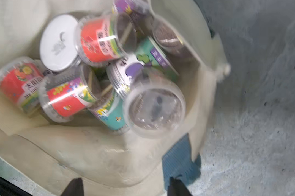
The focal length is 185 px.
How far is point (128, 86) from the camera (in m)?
0.226
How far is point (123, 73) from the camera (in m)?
0.247
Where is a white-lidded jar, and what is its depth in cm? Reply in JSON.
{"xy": [58, 42], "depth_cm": 27.4}
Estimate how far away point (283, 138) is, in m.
0.239
